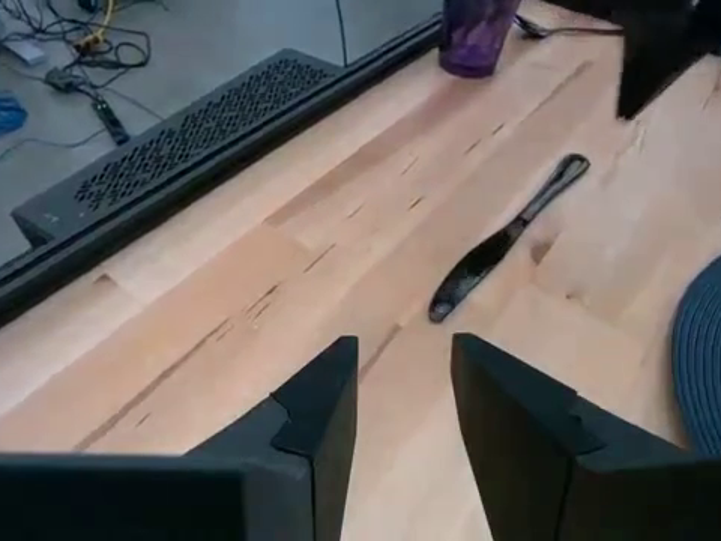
Depth reading at the knife at (x=502, y=248)? No need to be exact. Reply in plain English.
349 mm, roughly.

Depth reading at the surface at (x=296, y=78)? No need to be exact. Reply in plain English.
907 mm, roughly.

Depth reading at the surface at (x=114, y=286)? No need to be exact. Reply in plain English.
315 mm, roughly.

